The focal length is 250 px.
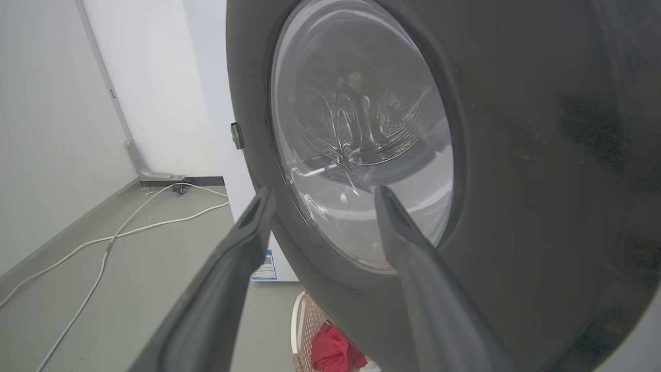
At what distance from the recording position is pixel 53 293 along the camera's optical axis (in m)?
0.705

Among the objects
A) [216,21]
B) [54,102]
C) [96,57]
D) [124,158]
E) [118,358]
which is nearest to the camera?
[216,21]

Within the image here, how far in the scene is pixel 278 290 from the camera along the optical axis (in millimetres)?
695

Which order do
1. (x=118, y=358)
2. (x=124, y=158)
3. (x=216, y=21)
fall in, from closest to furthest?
(x=216, y=21) → (x=118, y=358) → (x=124, y=158)

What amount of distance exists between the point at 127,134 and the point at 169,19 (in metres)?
0.546

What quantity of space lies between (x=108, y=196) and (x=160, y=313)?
0.676 m

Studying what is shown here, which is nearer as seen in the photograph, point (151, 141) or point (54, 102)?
point (54, 102)

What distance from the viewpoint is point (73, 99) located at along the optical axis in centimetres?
86.5

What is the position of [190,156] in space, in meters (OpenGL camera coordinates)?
(-0.639, 0.105, -1.166)

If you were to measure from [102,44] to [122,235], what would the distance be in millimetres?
745

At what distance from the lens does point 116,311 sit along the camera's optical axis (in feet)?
2.147

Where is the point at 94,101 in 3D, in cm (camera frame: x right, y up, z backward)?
(-91.5, 30.4, -94.8)

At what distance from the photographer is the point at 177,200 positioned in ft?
3.729

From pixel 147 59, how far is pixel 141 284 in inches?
32.63

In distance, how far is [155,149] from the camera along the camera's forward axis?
3.781 ft

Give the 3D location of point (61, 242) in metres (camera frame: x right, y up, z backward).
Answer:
(-0.968, -0.229, -0.867)

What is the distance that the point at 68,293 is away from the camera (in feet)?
2.316

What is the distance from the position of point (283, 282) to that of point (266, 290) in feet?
0.164

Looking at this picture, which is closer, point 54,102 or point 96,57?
point 54,102

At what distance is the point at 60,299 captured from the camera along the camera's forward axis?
68.6 centimetres

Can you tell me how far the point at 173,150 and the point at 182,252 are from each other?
21.18 inches

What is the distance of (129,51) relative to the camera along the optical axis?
950 mm

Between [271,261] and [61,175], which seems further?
[61,175]
